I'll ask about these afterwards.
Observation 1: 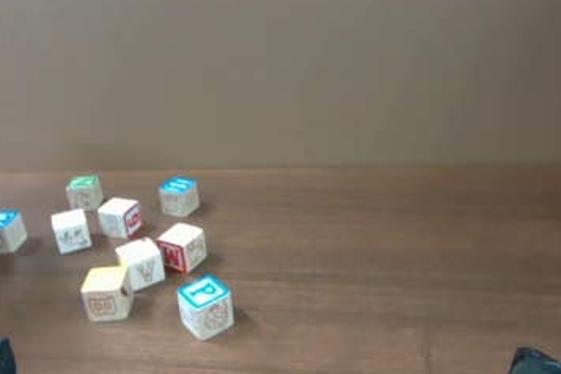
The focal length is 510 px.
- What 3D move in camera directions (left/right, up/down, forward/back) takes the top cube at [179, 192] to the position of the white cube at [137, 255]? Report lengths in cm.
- 1.9 centimetres left / 5.1 centimetres down / 10.4 centimetres back
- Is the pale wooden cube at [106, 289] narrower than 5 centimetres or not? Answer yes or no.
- Yes
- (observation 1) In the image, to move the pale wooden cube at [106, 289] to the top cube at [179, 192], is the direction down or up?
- Up
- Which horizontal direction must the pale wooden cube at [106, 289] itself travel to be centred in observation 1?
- Right
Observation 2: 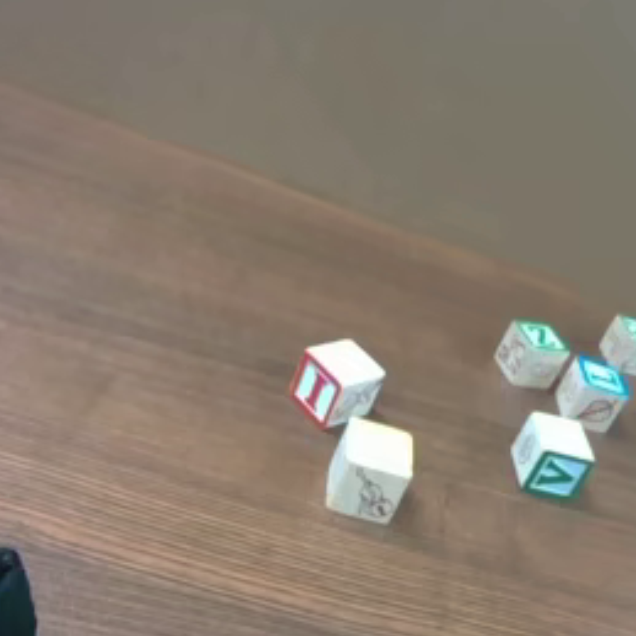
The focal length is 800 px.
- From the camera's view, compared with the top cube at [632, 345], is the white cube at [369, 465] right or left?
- Left
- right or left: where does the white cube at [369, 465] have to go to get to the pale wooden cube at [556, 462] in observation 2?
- Right
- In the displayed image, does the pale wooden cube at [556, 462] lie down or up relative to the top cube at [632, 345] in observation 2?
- Down
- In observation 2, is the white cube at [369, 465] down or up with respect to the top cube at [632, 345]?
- Down
